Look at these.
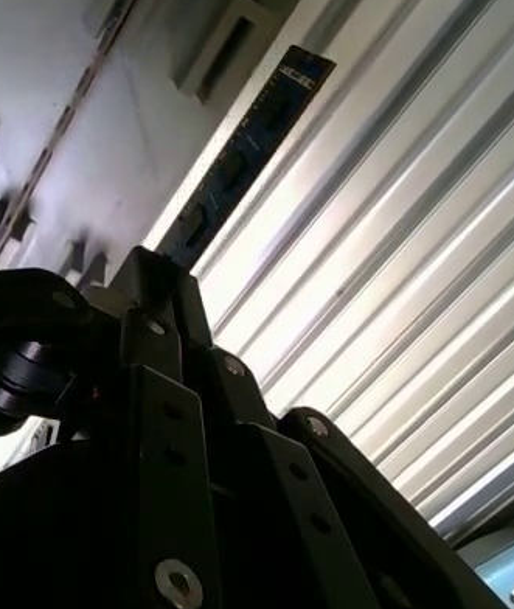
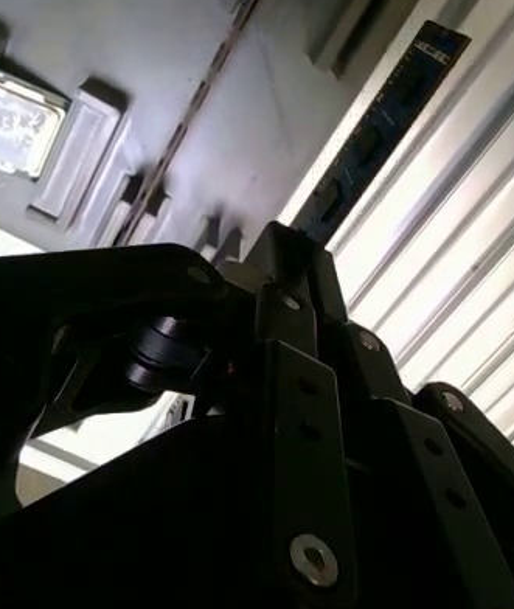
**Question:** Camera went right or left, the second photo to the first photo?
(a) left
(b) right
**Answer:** (b)

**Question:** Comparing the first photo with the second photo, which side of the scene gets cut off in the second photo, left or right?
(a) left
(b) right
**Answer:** (b)

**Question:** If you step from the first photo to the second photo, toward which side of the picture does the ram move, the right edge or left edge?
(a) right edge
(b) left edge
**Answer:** (a)

